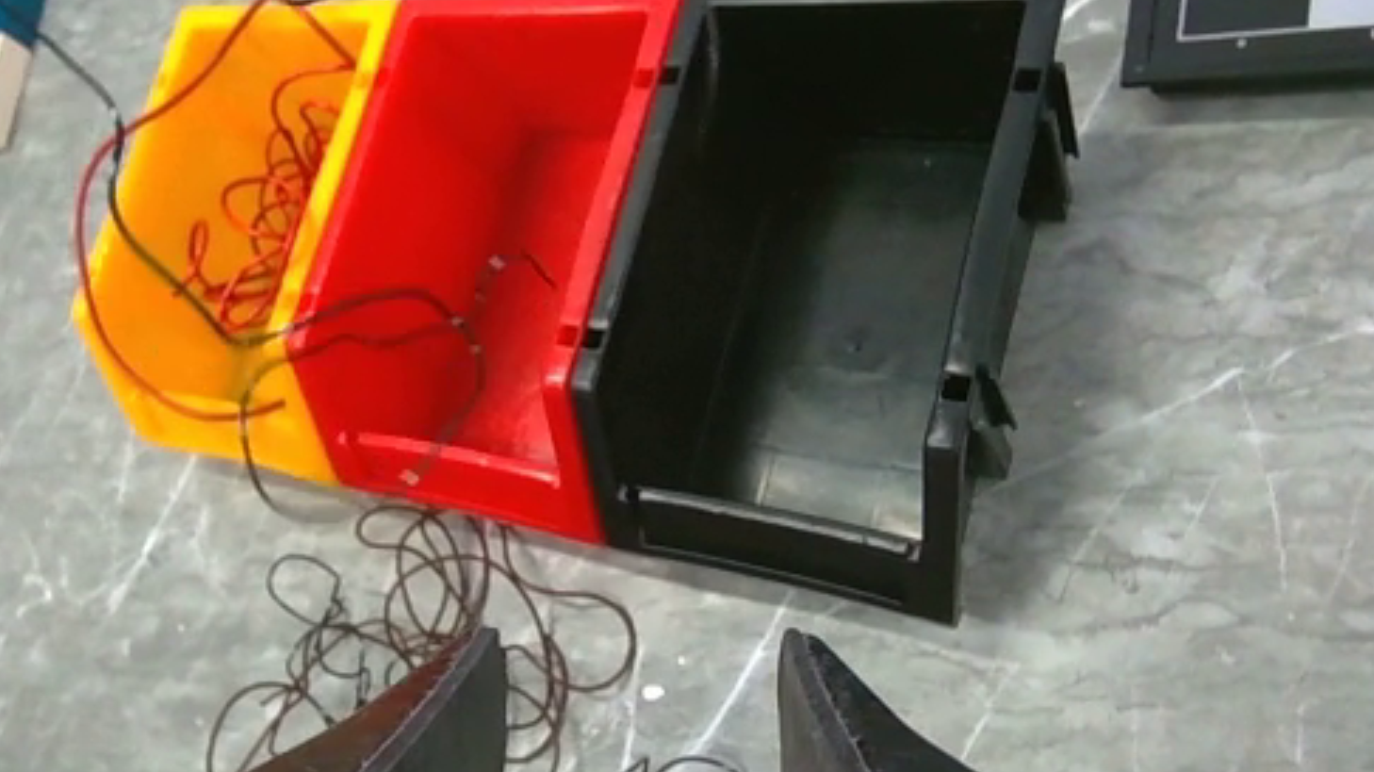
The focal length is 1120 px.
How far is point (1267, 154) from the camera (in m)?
0.347
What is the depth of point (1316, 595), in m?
0.313
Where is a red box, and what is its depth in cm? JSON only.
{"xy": [507, 108], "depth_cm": 44.9}
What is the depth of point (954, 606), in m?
0.319
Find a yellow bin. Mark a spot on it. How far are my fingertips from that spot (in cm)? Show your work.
Where the fingertips would meet: at (637, 658), depth ≈ 14.9 cm
Yellow bin: at (213, 199), depth ≈ 48.2 cm
Ahead = object depth - fingertip depth = 48.2 - 14.9 = 33.3 cm
Right of the fingertips ≈ -19.7 cm
Down from the fingertips ≈ -15.8 cm
Straight-line distance = sqrt(ahead^2 + right^2 + down^2) = sqrt(33.3^2 + (-19.7)^2 + (-15.8)^2) = 41.8 cm
